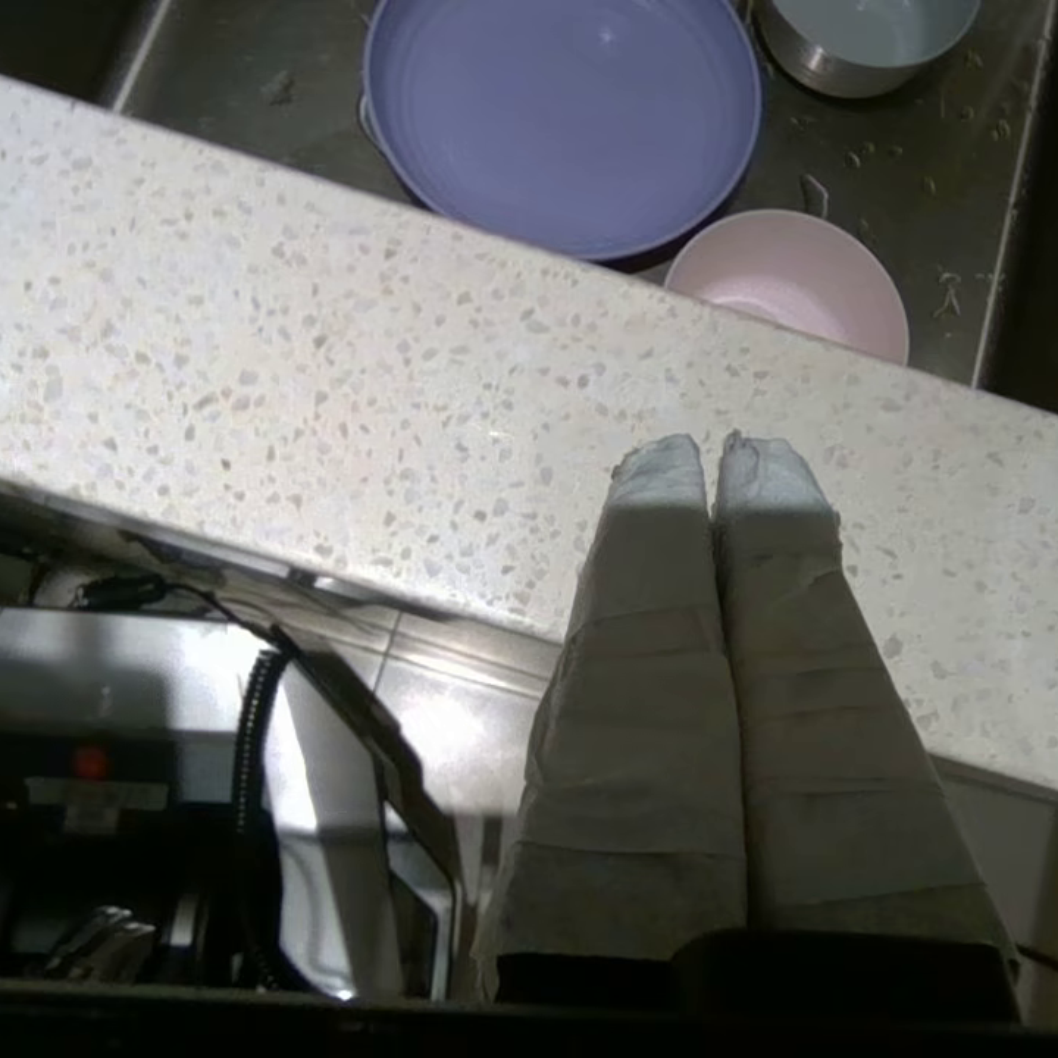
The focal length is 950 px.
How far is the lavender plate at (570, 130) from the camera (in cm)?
47.3
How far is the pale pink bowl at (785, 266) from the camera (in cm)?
45.1
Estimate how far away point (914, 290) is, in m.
0.48
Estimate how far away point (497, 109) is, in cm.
47.8
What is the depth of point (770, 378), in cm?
24.0
